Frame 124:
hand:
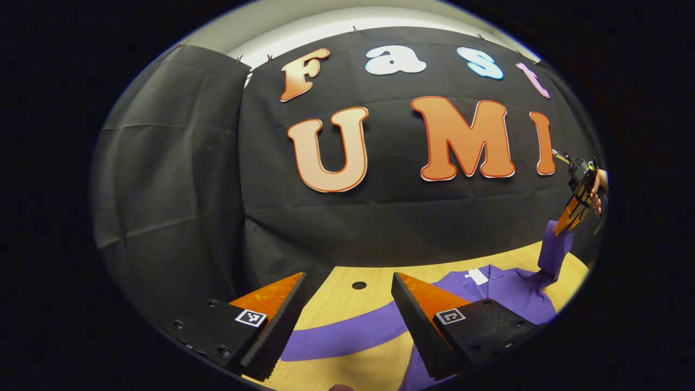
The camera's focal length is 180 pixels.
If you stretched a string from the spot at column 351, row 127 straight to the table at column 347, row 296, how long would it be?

67.1 cm

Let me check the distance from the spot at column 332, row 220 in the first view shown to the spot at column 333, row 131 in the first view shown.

39.3 cm

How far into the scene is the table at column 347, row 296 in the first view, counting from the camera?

51.4 cm

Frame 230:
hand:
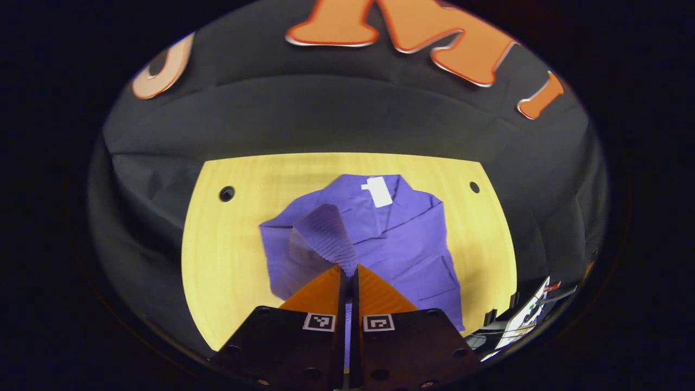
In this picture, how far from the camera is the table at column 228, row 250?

36.2 cm

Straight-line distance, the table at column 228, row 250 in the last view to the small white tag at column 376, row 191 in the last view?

45.1 cm

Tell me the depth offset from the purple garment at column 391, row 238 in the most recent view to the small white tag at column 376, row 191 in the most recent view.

6.6 cm

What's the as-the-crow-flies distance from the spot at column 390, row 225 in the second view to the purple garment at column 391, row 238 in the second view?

4.2 cm

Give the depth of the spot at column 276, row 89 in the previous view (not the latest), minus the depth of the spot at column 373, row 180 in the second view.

14.5 cm

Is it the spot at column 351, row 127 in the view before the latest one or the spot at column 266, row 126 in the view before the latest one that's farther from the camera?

The spot at column 266, row 126 in the view before the latest one

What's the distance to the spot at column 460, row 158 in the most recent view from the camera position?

59.9 cm

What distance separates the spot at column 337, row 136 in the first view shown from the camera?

60.1 cm

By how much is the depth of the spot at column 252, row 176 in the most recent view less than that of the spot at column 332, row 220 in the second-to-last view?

20.4 cm

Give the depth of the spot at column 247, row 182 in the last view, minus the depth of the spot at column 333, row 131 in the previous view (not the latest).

-13.0 cm

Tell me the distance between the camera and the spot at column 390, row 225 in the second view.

44.1 cm

